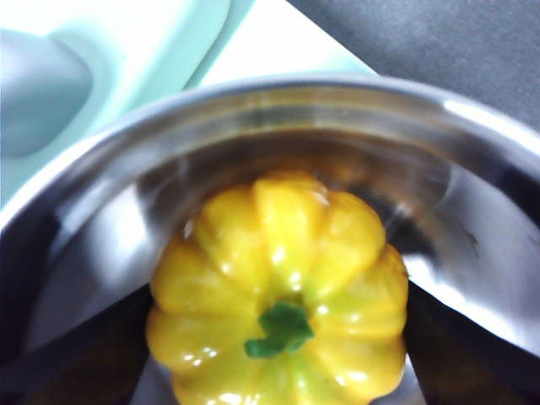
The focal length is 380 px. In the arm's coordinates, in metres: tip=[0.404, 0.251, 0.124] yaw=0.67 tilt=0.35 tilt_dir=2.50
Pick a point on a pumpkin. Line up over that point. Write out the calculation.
Pumpkin: at (278, 287)
Spot straight below the gripper: (279, 292)
Gap right in the image ≈ 0.002 m
Gap up in the image ≈ 0.009 m
Image right, in the arm's axes = (cos(yaw), sin(yaw)) = (cos(0.67), sin(0.67)) = (0.784, 0.621)
Image up, in the arm's axes = (-sin(yaw), cos(yaw)) = (-0.621, 0.784)
Move = gap right × image right + gap up × image up = 0.002 × (0.784, 0.621) + 0.009 × (-0.621, 0.784) = (-0.004, 0.008) m
New position = tip + move = (0.404, 0.251) + (-0.004, 0.008) = (0.400, 0.259) m
Distance to move = √((-0.004)² + 0.008²) = 0.009 m
Lined up already (within 0.02 m)? 0.009 < 0.02, so yes
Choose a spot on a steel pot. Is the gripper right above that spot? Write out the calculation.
Steel pot: at (254, 110)
Spot straight below the gripper: (279, 292)
Gap right in the image ≈ -0.008 m
Gap up in the image ≈ 0.056 m
Image right, in the arm's axes = (cos(yaw), sin(yaw)) = (cos(0.67), sin(0.67)) = (0.784, 0.621)
Image up, in the arm's axes = (-sin(yaw), cos(yaw)) = (-0.621, 0.784)
Move = gap right × image right + gap up × image up = -0.008 × (0.784, 0.621) + 0.056 × (-0.621, 0.784) = (-0.041, 0.039) m
New position = tip + move = (0.404, 0.251) + (-0.041, 0.039) = (0.363, 0.290) m
Distance to move = √((-0.041)² + 0.039²) = 0.057 m
Lined up (within 0.02 m)? 0.057 ≥ 0.02, so no
